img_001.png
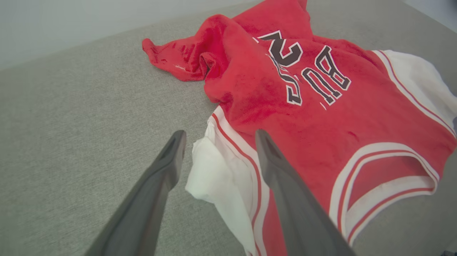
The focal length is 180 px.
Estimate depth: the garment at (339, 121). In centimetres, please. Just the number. 20.6
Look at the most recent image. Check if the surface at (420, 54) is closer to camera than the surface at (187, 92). no
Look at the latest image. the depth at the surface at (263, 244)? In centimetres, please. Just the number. 14.9
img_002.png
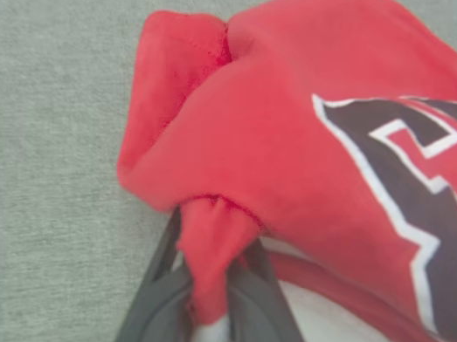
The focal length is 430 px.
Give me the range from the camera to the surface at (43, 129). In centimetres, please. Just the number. 19.9
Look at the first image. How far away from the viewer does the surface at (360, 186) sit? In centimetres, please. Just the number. 17.5
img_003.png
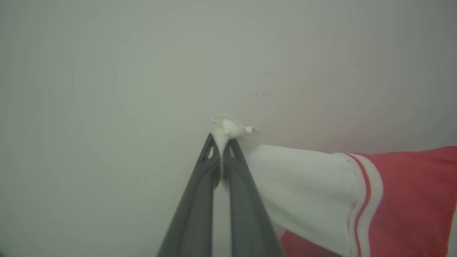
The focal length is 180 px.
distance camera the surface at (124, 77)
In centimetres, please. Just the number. 28.8
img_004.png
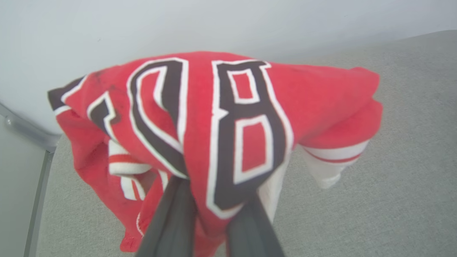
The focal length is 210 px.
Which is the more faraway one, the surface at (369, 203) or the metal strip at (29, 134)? metal strip at (29, 134)
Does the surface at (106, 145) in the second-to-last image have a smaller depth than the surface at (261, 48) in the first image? no
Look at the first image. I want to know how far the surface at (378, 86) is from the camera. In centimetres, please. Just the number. 23.2
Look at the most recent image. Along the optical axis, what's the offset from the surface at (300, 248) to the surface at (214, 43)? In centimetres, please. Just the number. 29.4
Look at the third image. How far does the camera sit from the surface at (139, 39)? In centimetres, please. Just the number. 27.1
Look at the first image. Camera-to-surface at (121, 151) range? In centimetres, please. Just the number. 18.8
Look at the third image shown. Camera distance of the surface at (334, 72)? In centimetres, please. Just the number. 28.3
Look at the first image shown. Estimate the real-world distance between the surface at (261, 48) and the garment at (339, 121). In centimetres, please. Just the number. 12.7
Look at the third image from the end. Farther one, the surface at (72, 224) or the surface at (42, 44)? surface at (42, 44)
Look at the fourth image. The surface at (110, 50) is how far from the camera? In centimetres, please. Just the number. 49.3
